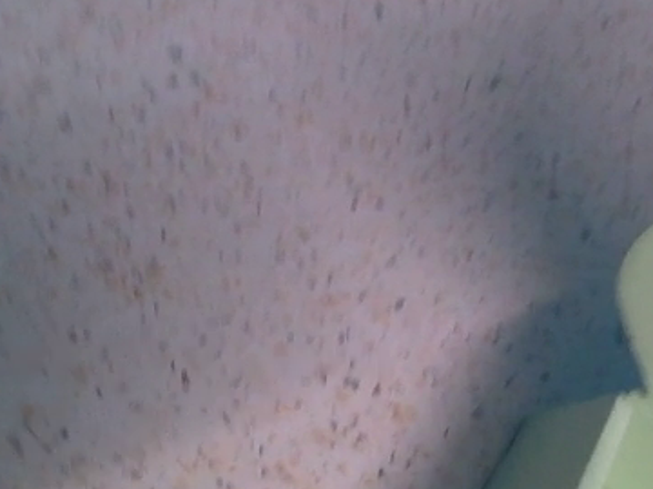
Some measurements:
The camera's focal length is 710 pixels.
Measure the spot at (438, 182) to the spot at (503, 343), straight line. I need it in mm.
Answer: 55 mm.
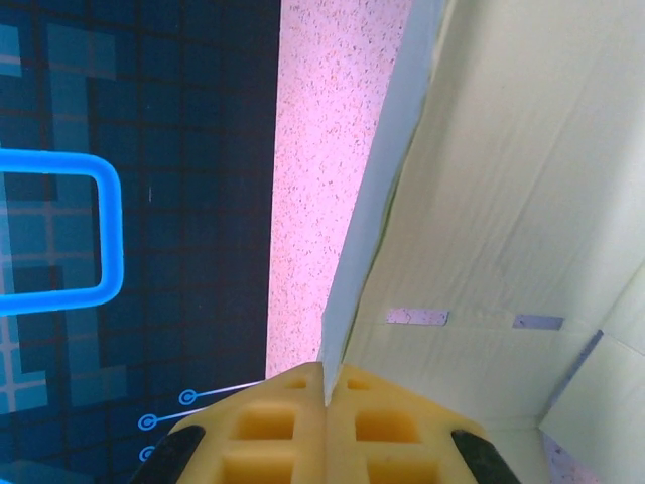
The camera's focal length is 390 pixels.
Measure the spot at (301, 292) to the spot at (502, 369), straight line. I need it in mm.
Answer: 234 mm.
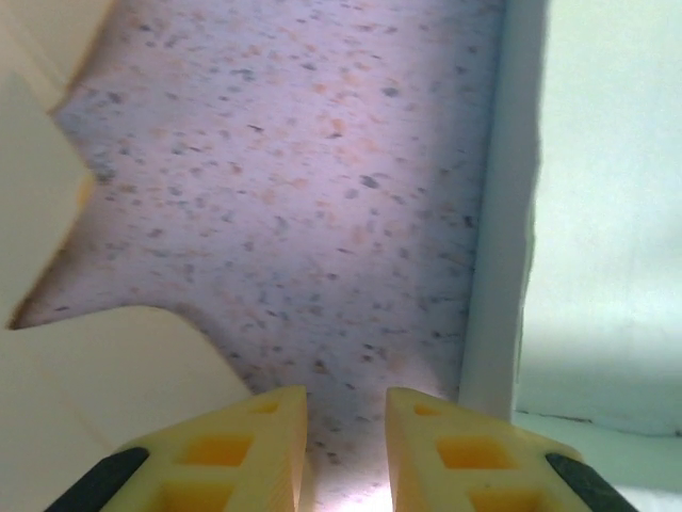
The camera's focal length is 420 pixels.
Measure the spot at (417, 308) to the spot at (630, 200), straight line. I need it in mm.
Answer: 69 mm.
